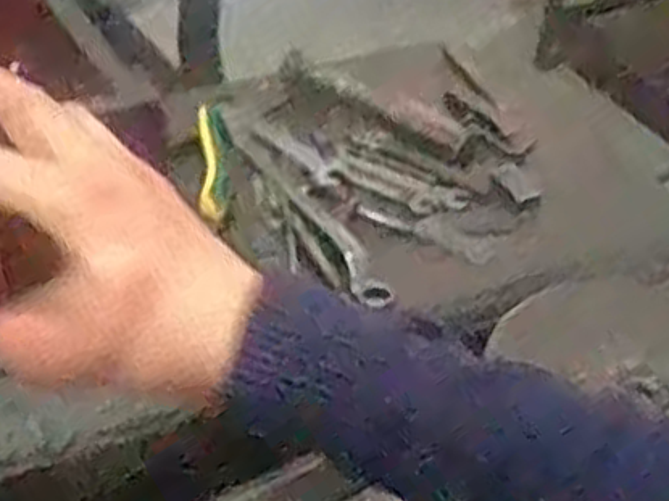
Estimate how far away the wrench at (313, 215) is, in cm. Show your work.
Edges: (244, 132), (377, 305)
Actual size across the view ≈ 15.9 cm
Size in the image = sqrt((377 - 244)^2 + (305 - 132)^2) = 218 px
Focal length ≈ 1110 px
Distance from the camera = focal length * actual size / size in the image = 1110 * 15.9 / 218 = 81.0 cm
